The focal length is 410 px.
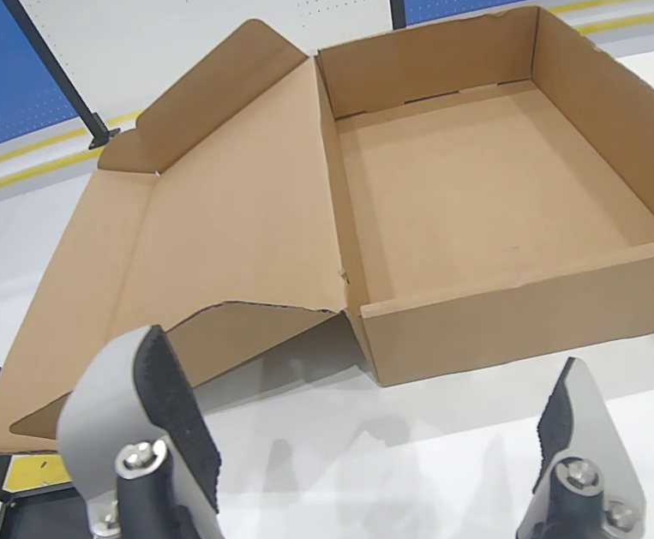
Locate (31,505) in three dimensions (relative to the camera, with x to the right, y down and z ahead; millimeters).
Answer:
(-170, 132, 215)

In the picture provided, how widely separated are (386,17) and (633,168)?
197.6 cm

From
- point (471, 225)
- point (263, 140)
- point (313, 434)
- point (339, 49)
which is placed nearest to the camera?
point (313, 434)

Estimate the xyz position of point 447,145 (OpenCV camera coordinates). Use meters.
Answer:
(0.105, -0.107, 0.373)

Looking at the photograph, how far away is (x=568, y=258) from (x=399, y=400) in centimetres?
14.5

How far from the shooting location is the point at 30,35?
1691mm

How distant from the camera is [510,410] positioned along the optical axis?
0.647 ft

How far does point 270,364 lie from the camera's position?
9.90 inches

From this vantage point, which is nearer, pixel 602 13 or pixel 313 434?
pixel 313 434

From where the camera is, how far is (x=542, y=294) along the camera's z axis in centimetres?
17.5

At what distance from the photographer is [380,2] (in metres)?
1.923

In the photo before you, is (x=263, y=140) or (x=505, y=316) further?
(x=263, y=140)

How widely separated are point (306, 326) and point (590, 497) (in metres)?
0.135

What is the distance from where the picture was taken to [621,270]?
0.169 metres

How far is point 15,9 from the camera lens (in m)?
1.626

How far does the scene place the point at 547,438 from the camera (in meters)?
0.096

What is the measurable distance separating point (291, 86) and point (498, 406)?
0.308 meters

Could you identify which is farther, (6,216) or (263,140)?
(6,216)

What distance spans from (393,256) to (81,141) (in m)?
2.173

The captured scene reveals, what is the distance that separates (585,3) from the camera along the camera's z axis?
1998 mm

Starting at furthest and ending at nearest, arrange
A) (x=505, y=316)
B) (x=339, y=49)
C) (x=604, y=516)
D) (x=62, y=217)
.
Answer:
1. (x=62, y=217)
2. (x=339, y=49)
3. (x=505, y=316)
4. (x=604, y=516)

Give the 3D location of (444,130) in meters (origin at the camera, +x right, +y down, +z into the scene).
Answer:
(0.107, -0.125, 0.390)

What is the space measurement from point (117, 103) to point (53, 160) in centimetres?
41.1
